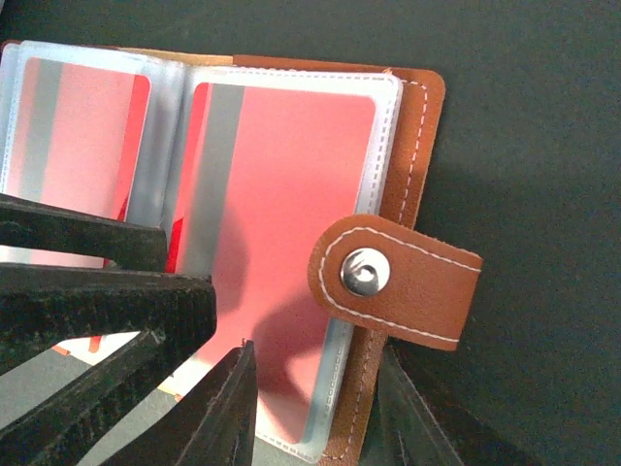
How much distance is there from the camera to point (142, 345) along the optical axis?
8.1 centimetres

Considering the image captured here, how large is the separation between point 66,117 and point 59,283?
75 mm

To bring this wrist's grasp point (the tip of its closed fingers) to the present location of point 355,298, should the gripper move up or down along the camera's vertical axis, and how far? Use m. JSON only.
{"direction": "up", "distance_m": 0.021}

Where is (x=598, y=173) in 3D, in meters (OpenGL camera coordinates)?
(0.063, 0.013, -0.081)

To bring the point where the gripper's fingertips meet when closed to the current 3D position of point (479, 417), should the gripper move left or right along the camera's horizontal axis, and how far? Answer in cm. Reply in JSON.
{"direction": "right", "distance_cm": 3.9}

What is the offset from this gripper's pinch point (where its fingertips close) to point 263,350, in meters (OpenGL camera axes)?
(-0.013, 0.004, 0.002)

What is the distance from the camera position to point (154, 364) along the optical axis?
7.9 centimetres

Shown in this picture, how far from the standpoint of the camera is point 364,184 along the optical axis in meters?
0.085

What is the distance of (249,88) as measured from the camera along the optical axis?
0.308 feet

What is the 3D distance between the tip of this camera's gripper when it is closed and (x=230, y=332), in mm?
24

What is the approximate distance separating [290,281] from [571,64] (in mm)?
79

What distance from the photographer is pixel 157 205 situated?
10.9 centimetres

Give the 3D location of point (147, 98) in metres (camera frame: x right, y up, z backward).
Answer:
(-0.043, 0.037, -0.103)

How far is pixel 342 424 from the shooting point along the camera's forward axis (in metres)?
0.096

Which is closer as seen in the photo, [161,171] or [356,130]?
[356,130]

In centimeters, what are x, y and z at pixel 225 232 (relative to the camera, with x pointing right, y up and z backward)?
(-2.1, 0.0, -9.7)

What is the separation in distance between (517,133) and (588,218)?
0.079ft

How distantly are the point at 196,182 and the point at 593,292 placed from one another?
97mm

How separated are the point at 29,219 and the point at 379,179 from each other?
80 millimetres

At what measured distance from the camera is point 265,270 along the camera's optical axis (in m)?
0.093

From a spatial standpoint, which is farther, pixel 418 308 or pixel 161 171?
pixel 161 171

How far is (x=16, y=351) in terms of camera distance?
5.7 centimetres

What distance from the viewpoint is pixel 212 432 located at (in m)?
0.062

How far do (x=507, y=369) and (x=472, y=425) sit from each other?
0.037 m

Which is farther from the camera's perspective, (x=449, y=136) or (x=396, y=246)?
(x=449, y=136)
